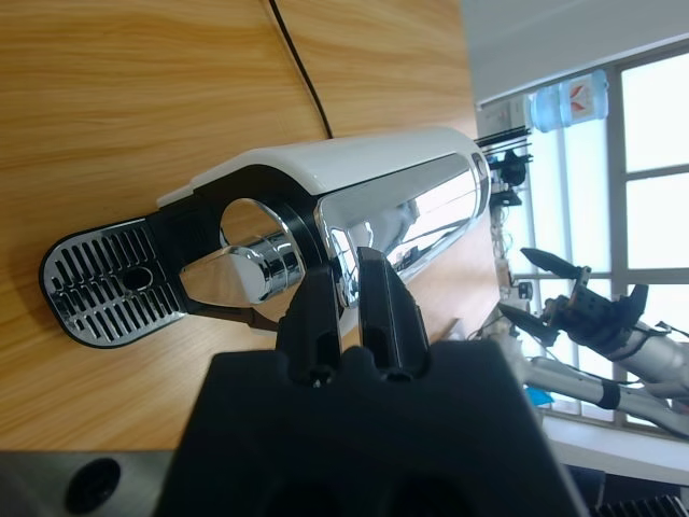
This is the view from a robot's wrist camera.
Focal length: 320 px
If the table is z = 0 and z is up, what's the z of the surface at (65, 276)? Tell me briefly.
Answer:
Its height is 2.5 centimetres.
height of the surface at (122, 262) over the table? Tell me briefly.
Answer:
It's 2.5 centimetres up.
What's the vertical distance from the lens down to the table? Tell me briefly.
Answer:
It's 30.1 centimetres up.
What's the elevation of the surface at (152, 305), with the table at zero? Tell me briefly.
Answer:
Its height is 2.4 centimetres.
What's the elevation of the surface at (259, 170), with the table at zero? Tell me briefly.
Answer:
Its height is 17.8 centimetres.
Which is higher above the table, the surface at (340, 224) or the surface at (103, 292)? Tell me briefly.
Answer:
It's the surface at (340, 224).
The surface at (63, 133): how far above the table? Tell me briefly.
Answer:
It's 0.0 centimetres up.
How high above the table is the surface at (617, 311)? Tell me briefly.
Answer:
Its height is 29.5 centimetres.
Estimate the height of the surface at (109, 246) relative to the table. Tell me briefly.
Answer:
It's 2.4 centimetres up.
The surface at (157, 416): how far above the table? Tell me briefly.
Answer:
Its height is 0.0 centimetres.
